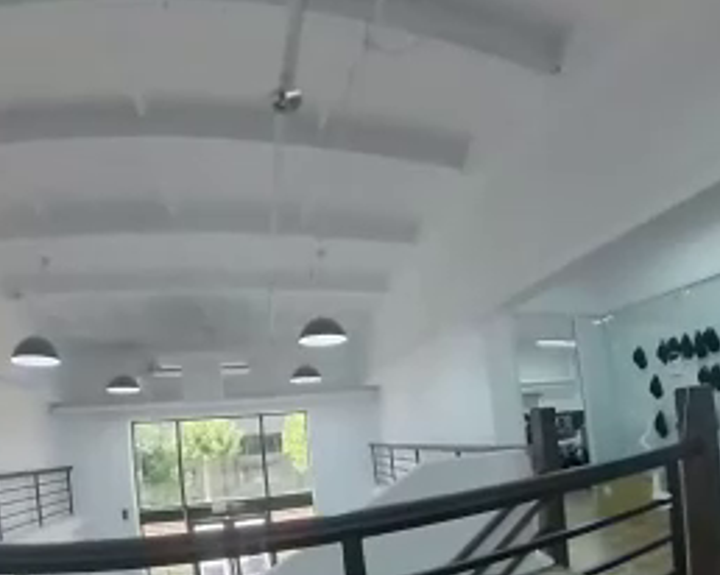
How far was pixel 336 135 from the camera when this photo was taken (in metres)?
3.776

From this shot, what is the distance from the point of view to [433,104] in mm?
3428

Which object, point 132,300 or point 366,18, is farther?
point 132,300

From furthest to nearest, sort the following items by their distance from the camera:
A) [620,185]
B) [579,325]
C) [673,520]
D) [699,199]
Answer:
1. [579,325]
2. [620,185]
3. [699,199]
4. [673,520]

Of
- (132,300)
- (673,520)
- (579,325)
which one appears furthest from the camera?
(132,300)

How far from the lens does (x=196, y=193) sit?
15.022 ft

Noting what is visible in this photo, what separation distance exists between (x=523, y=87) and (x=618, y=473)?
2964 millimetres

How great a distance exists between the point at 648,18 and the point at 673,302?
9.083 feet

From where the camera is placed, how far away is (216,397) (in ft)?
22.359

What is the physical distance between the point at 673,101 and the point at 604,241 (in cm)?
86.1

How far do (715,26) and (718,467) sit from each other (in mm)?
2187

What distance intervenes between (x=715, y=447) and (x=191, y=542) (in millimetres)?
2104

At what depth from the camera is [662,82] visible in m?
1.793

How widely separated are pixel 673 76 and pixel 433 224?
315.0 centimetres

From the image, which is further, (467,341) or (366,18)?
(467,341)

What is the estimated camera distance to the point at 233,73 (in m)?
3.136

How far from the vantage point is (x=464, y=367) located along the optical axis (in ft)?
13.918

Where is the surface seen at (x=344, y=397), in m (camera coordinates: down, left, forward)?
(1.814, 0.301, 7.023)

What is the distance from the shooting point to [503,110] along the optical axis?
11.129 ft

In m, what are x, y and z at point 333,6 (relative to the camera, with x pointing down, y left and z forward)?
(-1.604, 0.229, 2.365)

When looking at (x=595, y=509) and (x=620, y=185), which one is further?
(x=595, y=509)

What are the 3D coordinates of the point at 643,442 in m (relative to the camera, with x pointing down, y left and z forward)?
(1.604, -2.955, 3.561)

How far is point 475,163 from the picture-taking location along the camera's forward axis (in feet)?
12.667
